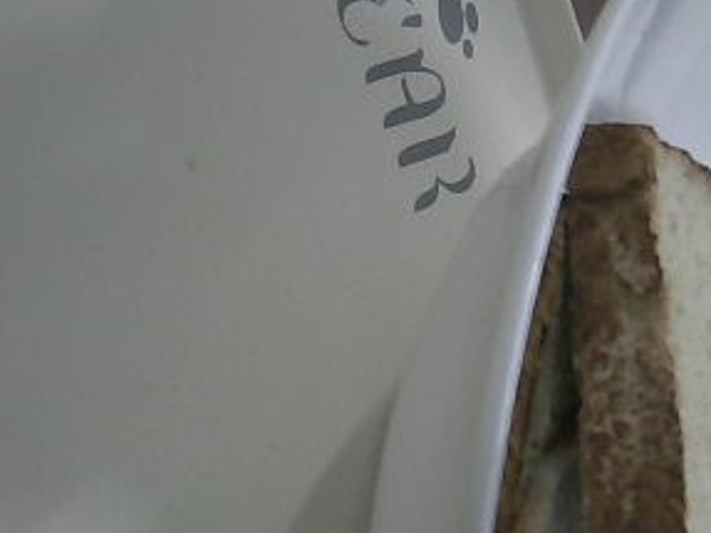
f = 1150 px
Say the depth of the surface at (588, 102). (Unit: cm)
~19 centimeters.
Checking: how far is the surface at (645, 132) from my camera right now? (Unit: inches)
~7 inches.
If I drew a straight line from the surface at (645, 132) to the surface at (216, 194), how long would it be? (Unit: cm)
~8 centimeters.
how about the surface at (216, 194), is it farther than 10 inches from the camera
No.
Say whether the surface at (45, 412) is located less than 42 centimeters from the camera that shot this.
Yes.
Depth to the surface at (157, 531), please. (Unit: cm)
~20 centimeters.
